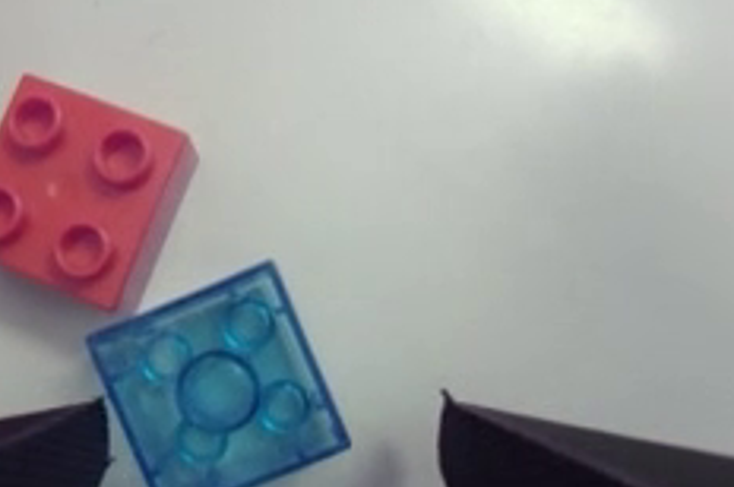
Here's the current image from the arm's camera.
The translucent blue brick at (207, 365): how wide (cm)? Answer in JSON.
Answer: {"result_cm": 3}
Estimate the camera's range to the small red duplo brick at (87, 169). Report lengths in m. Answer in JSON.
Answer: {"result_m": 0.11}
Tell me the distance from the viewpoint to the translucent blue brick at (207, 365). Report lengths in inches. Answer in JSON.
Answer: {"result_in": 4}
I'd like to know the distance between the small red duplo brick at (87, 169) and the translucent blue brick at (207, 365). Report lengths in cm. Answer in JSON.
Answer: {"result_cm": 4}
